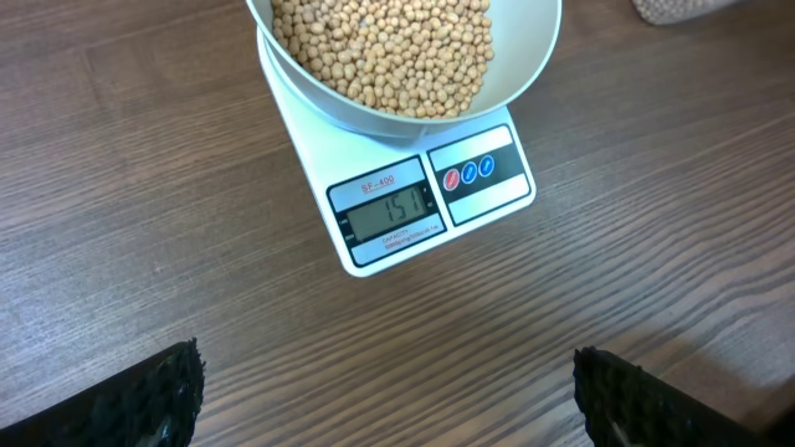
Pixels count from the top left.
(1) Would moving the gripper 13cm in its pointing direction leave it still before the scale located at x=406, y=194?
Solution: Yes.
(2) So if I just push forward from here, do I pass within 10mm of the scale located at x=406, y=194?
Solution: No.
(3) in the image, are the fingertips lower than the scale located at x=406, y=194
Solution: Yes.
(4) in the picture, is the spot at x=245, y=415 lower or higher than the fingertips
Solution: Lower.
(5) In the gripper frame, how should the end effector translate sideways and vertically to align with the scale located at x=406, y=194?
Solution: 0.6cm to the right, 2.7cm down.
